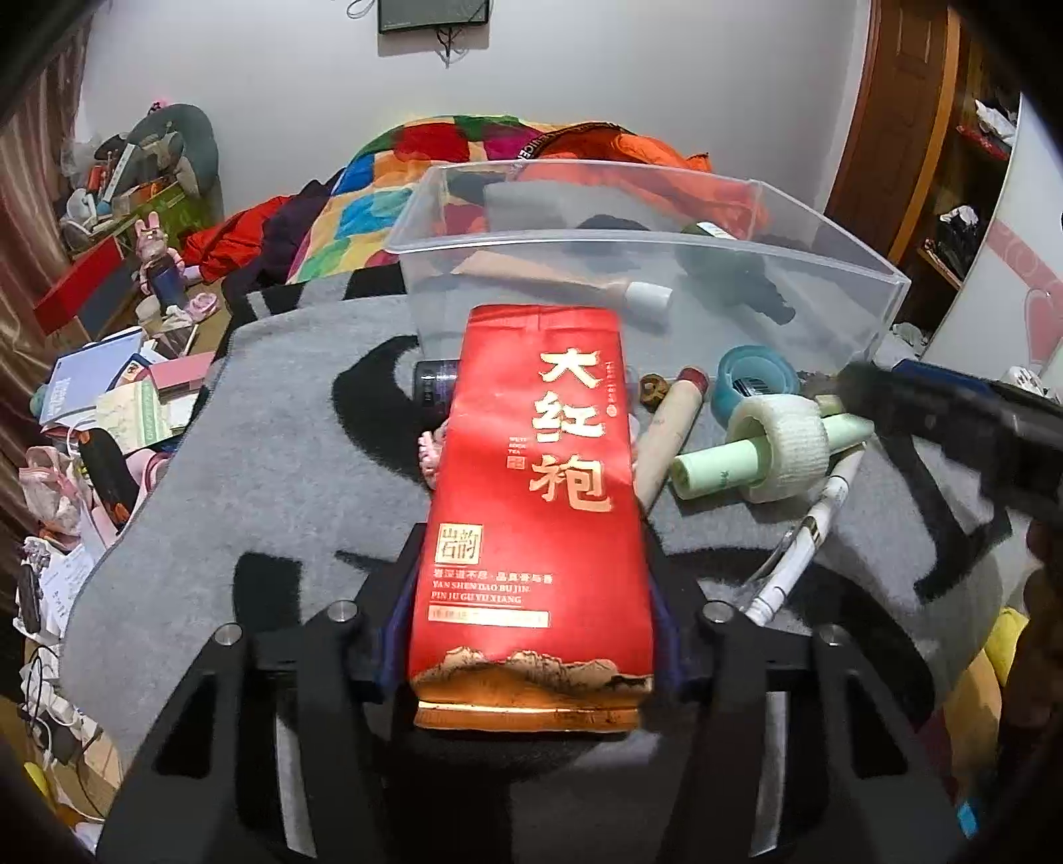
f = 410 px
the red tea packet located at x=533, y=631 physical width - 0.05 meters
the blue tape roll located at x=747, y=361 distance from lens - 0.16 meters
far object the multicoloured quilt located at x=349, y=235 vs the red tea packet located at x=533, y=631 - The multicoloured quilt
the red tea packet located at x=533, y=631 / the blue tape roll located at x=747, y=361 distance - 0.15 meters
